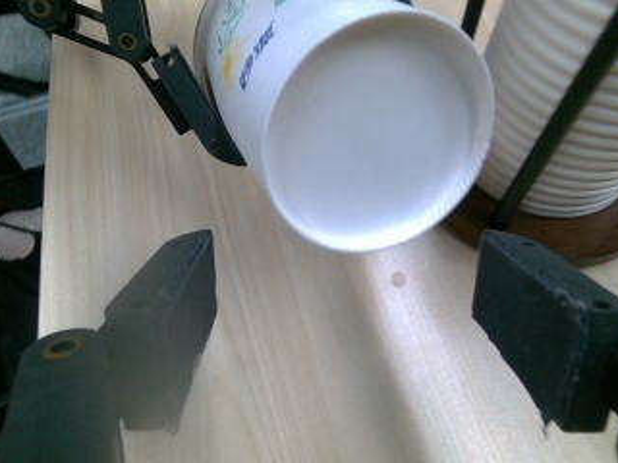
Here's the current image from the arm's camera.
does point <369, 26> sit further than 4in away from the lens
Write 1 for yes and 0 for no. -> 0
does point <263, 78> sit further than 1in away from the lens
Write 1 for yes and 0 for no. -> 1
does point <192, 429> sit further than 10in away from the lens
Write 1 for yes and 0 for no. -> 0
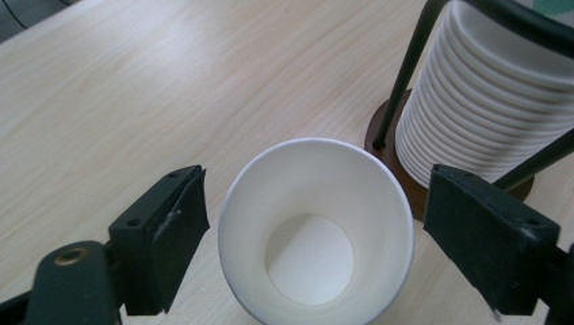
does point <473, 91> sit further than 3in away from the lens
Write 1 for yes and 0 for no. -> 1
does point <194, 88> sit further than 4.6in away from the lens
Write 1 for yes and 0 for no. -> 1
does point <321, 236> sit further than 3in away from the lens
Write 1 for yes and 0 for no. -> 1
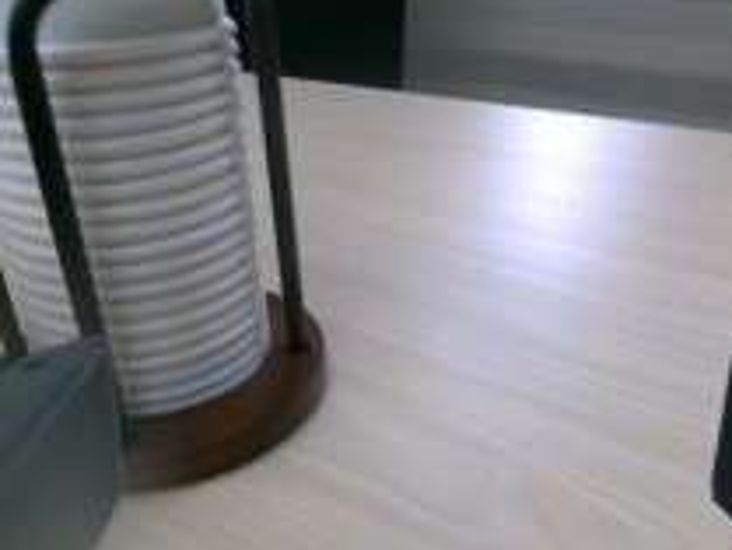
does point <64, 324> sit further than 5in away from the lens
Write 1 for yes and 0 for no. -> 1
does point <404, 303> sit further than 26in away from the lens
Write 1 for yes and 0 for no. -> 0
does point <681, 534> sit further than 13in away from the lens
Write 1 for yes and 0 for no. -> 0
